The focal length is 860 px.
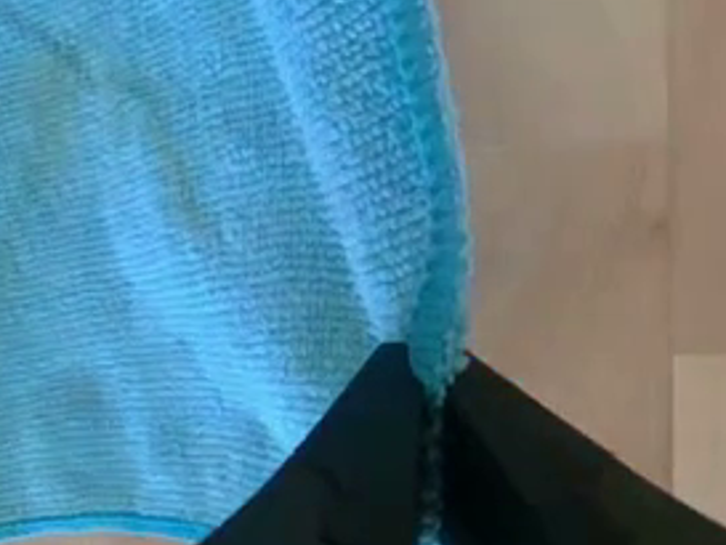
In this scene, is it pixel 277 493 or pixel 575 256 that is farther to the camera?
pixel 575 256

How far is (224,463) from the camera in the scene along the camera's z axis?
197 mm

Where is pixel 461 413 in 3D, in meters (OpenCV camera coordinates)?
(0.010, 0.014, 0.090)

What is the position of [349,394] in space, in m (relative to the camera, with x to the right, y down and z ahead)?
(-0.002, 0.013, 0.093)

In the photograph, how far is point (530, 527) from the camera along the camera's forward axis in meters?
0.07

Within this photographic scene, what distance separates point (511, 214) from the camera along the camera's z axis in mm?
192

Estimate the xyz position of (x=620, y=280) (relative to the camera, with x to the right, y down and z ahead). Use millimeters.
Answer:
(56, 2, 191)

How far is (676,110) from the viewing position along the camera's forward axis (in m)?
0.18

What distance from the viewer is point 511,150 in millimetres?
189

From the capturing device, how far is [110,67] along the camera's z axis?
188 millimetres

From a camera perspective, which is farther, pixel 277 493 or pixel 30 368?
pixel 30 368

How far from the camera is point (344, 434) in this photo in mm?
82

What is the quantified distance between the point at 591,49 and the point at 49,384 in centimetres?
14.4

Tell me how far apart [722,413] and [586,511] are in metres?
0.14

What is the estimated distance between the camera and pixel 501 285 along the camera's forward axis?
19.5 cm

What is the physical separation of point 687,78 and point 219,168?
0.10 metres

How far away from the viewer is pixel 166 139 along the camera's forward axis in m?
0.19

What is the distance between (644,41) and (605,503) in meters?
0.14

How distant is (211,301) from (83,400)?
0.138ft

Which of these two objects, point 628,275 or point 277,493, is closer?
point 277,493

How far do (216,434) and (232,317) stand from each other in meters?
0.03
